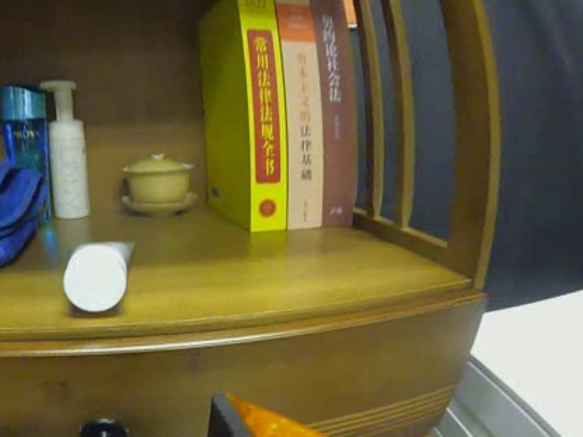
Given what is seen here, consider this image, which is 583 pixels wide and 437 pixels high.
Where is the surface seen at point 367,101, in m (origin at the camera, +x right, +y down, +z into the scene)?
(0.081, -0.126, 0.434)

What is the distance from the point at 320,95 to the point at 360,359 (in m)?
0.29

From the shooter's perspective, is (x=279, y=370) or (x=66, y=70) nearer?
(x=279, y=370)

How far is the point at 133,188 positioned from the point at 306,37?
0.27 m

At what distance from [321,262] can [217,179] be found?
0.722 ft

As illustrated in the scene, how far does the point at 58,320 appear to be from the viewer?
0.23m

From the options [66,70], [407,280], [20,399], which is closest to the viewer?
[20,399]

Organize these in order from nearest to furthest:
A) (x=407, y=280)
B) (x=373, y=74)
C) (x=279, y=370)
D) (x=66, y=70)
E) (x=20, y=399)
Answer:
1. (x=20, y=399)
2. (x=279, y=370)
3. (x=407, y=280)
4. (x=373, y=74)
5. (x=66, y=70)

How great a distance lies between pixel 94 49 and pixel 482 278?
50.6 centimetres

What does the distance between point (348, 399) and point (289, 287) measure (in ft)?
0.32

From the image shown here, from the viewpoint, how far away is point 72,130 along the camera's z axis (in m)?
0.46

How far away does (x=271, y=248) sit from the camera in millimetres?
390

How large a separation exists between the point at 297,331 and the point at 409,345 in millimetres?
90

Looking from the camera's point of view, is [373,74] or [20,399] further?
[373,74]

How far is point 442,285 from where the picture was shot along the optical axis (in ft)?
1.04

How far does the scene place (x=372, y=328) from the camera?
276 mm

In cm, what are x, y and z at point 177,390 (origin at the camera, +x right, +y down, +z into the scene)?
(-5.8, 11.1, 23.7)

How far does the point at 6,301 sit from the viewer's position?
9.34 inches

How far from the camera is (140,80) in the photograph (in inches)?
20.75

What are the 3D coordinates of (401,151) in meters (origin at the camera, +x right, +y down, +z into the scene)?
(0.100, -0.064, 0.395)

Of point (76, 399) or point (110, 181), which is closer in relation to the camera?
point (76, 399)

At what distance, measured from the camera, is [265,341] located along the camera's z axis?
0.25 meters

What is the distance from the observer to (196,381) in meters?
0.24
